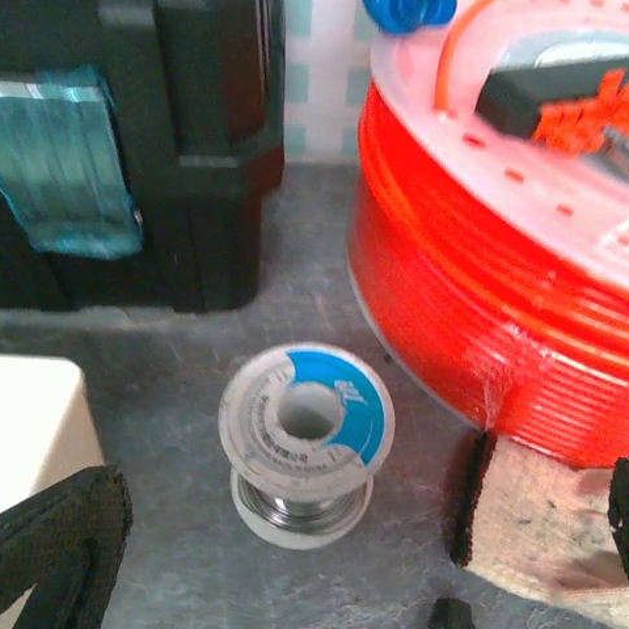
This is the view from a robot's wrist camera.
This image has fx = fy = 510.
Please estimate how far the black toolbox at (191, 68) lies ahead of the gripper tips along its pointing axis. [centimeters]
12.2 cm
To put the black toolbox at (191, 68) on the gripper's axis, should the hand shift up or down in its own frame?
up
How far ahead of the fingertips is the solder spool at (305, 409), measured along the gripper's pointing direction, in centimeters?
8.4 cm
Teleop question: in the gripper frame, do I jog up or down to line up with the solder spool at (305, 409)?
down
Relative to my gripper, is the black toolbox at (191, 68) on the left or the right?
left
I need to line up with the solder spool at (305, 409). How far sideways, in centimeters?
left 1.9 cm
